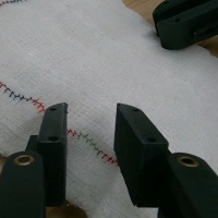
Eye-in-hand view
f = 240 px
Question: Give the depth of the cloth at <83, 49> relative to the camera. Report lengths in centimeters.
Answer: 14 cm.

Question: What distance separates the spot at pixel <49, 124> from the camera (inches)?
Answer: 3 in.

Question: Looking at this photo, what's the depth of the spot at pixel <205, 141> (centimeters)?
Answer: 13 cm.

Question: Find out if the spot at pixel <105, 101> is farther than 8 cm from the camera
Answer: Yes.

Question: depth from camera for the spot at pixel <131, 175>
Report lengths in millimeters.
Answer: 80 mm.

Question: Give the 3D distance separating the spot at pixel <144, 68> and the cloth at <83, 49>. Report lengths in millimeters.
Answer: 40 mm.

